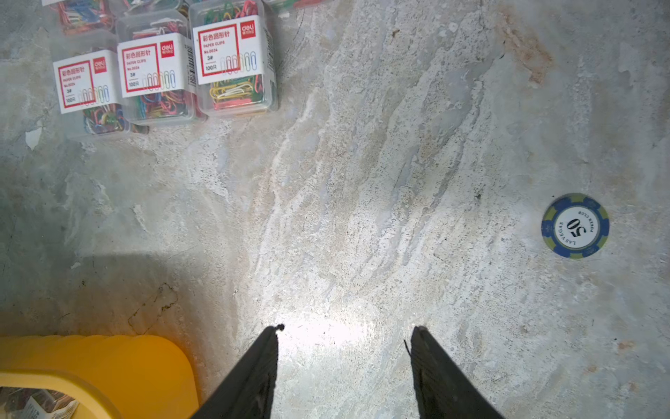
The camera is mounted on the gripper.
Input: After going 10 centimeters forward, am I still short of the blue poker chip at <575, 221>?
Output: no
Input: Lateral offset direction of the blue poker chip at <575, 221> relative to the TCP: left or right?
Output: right
